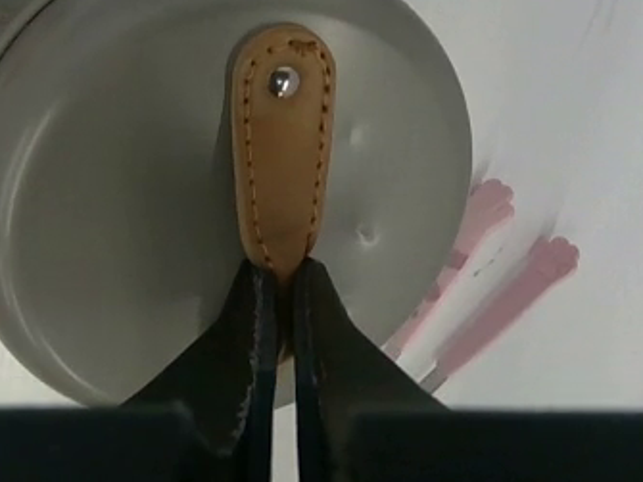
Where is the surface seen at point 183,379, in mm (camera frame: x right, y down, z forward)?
(-16, 16, 87)

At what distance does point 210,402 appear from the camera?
80mm

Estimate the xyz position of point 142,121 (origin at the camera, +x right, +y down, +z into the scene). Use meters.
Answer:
(-0.033, -0.022, 0.136)

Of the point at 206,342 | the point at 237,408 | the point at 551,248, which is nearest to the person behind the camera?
the point at 237,408

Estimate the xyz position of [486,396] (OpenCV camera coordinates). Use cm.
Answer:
(9.7, 9.1, 45.7)

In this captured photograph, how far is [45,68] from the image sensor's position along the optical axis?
0.424 feet

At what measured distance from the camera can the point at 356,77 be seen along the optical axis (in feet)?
0.474

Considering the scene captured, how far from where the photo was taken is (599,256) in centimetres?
44.8

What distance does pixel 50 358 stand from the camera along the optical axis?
0.147 m

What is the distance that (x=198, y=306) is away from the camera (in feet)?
0.502

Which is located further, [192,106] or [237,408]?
[192,106]

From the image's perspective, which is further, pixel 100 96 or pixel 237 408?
pixel 100 96

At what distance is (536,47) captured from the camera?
366 mm

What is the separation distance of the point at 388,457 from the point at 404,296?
137 mm

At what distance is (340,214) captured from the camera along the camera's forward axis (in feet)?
0.506

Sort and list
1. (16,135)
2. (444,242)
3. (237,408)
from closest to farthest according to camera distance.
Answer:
(237,408) → (16,135) → (444,242)

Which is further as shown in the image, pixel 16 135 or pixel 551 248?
pixel 551 248

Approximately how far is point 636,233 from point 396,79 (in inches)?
13.81

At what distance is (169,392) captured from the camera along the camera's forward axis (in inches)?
3.29

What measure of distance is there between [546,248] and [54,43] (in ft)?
1.114

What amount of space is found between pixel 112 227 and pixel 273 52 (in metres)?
0.045

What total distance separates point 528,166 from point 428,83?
0.258 meters

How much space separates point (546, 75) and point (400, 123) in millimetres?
250
